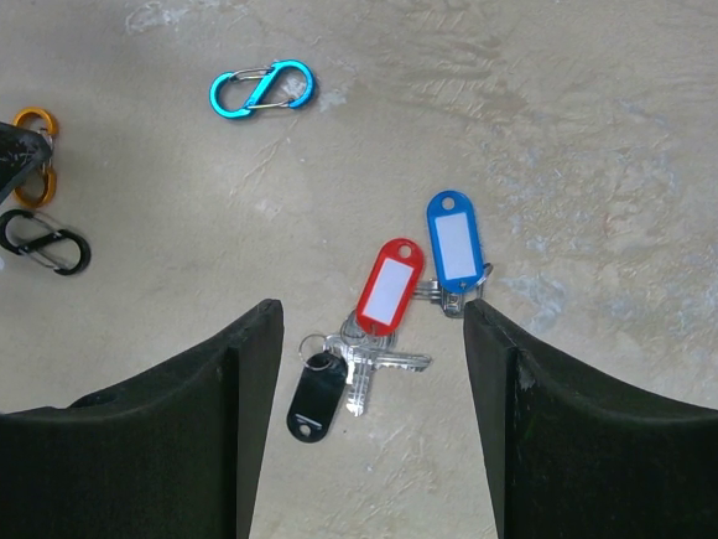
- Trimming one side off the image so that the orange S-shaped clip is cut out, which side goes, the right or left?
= left
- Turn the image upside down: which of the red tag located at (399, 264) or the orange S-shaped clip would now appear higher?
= the red tag
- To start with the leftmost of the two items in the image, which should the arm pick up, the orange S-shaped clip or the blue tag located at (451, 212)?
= the orange S-shaped clip
